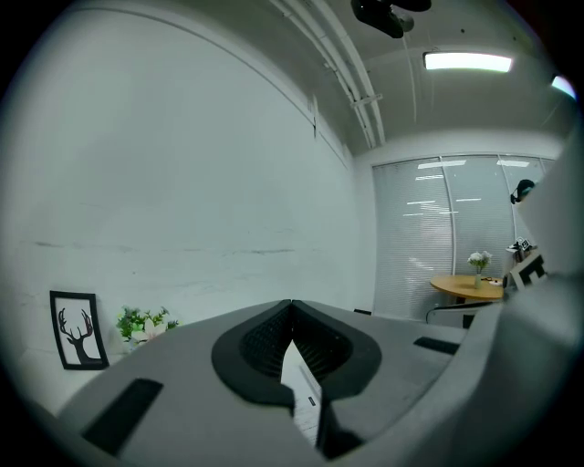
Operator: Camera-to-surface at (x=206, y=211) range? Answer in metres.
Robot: 0.42 m.
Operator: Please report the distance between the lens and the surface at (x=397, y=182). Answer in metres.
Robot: 1.68 m.
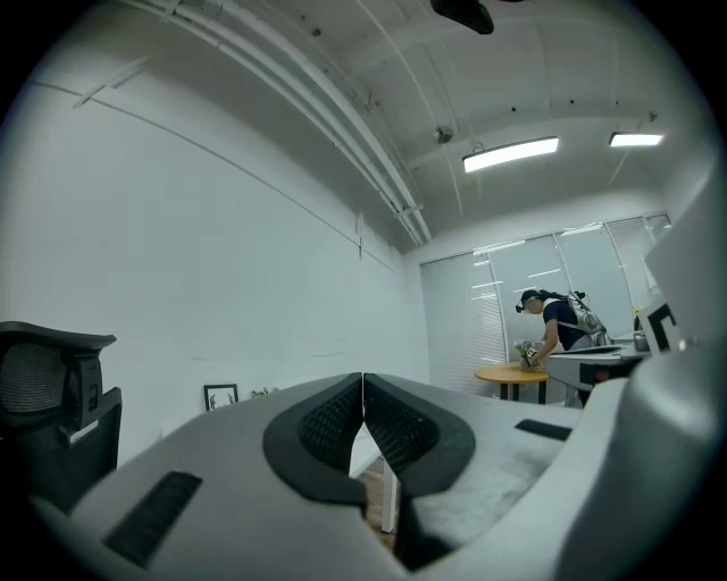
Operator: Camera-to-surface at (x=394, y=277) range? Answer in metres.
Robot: 2.52 m.
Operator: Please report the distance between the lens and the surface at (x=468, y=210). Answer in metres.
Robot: 2.55 m.
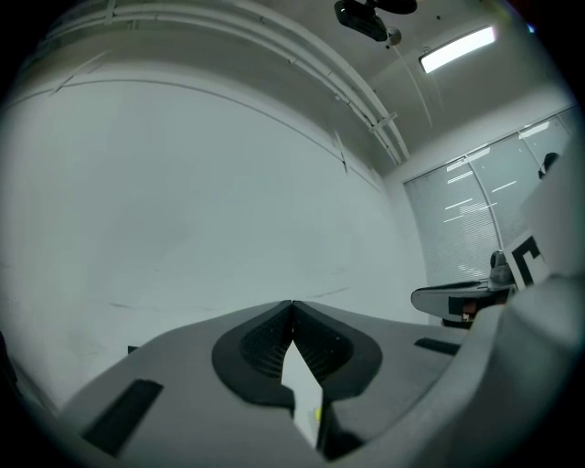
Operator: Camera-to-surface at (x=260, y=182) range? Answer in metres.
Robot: 0.59 m.
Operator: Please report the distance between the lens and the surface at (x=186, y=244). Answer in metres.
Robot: 0.37 m.
